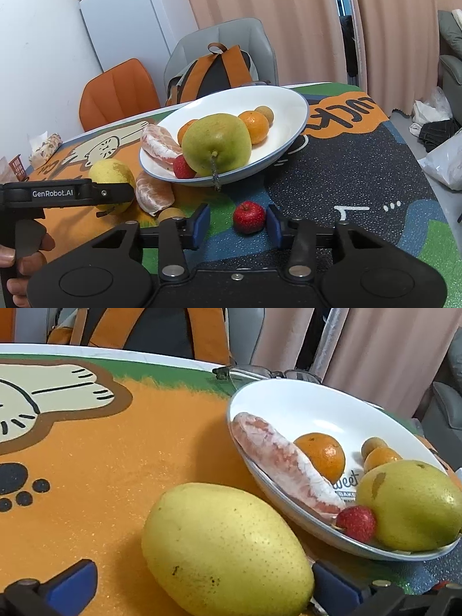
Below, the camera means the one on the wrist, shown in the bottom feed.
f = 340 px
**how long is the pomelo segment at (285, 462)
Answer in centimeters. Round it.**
9

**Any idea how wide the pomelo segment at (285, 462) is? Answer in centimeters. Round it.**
2

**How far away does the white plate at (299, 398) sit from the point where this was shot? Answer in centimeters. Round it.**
30

